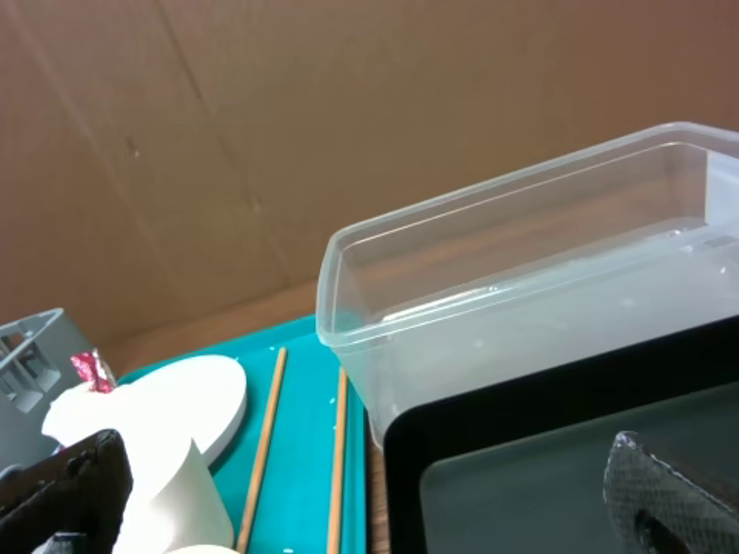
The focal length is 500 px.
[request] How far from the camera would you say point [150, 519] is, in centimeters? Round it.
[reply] From where the picture was taken, point [150, 519] is about 25 cm away.
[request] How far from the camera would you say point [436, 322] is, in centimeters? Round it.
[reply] From where the picture was taken, point [436, 322] is about 29 cm away.
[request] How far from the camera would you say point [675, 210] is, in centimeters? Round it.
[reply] From where the picture was taken, point [675, 210] is about 45 cm away.
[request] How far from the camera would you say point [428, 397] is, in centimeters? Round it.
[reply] From where the picture was taken, point [428, 397] is about 33 cm away.
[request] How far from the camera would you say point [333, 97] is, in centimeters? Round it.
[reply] From where the picture was taken, point [333, 97] is about 55 cm away.
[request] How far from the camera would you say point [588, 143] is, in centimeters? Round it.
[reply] From where the picture was taken, point [588, 143] is about 58 cm away.
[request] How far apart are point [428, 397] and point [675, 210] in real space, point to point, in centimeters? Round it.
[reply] The straight-line distance between point [428, 397] and point [675, 210] is 30 cm.
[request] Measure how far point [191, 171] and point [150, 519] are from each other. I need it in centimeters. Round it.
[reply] Point [150, 519] lies at a distance from point [191, 171] of about 42 cm.
